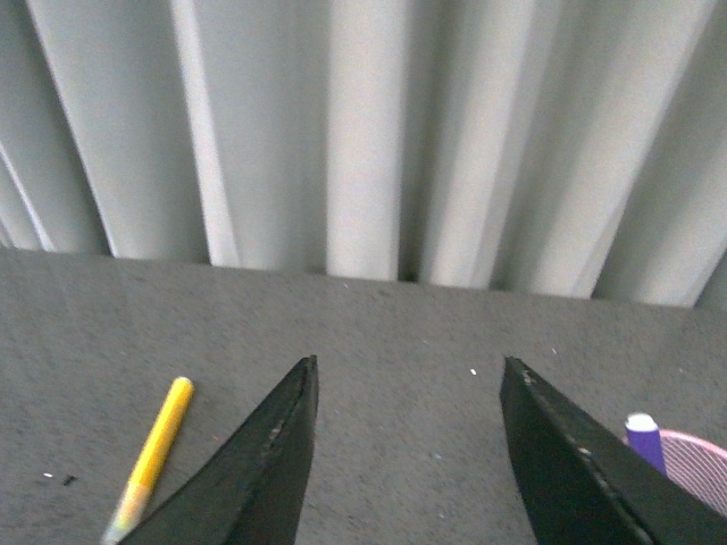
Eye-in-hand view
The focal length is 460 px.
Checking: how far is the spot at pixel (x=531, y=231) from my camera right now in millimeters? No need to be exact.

542 mm

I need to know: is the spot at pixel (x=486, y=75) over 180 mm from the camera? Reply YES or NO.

YES

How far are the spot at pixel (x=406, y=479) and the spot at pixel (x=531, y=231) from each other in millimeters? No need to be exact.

338 mm

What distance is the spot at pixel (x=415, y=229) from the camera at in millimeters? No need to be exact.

545 mm

